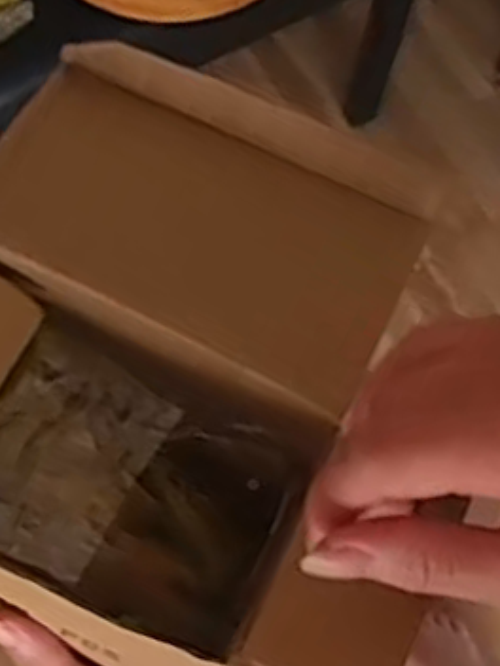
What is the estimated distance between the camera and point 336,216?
1.442 ft

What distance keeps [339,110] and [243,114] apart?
127.5 cm

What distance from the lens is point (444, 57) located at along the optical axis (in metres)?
1.78

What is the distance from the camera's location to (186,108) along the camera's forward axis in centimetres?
45.0

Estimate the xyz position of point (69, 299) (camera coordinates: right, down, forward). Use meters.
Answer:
(-0.065, -0.012, 0.407)

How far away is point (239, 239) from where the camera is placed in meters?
0.43

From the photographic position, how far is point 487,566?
0.29 metres

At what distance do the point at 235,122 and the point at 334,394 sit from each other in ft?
0.39

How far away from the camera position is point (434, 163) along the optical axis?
5.535ft

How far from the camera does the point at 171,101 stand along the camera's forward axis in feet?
1.48

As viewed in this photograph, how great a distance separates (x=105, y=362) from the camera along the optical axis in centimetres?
41.4

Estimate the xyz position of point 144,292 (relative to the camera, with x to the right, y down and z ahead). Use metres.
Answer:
(-0.038, -0.014, 0.408)

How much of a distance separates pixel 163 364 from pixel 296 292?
5.6 cm

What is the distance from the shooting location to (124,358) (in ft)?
1.36

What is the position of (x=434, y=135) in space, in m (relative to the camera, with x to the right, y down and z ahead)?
(0.270, -0.287, 1.720)

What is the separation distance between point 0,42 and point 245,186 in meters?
0.72
